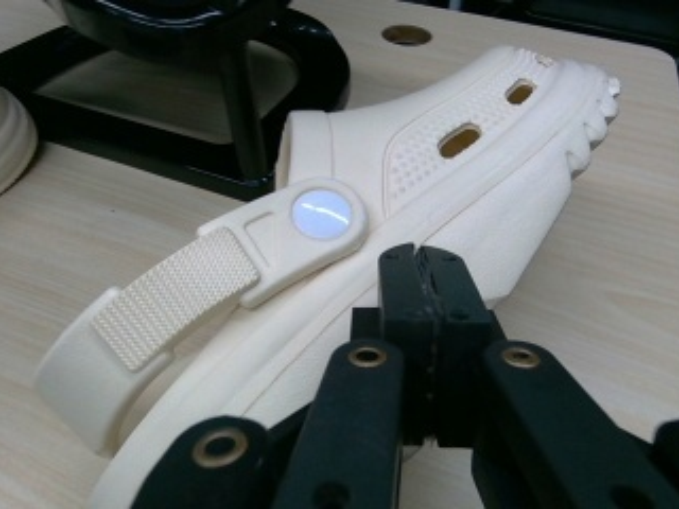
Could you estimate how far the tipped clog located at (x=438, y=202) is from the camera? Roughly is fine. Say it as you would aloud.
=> one hundred thirty-six millimetres
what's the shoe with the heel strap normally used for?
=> It's worn on the foot as casual footwear.
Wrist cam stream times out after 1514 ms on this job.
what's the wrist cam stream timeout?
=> 1514 ms
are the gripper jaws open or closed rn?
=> closed
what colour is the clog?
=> off-white / cream
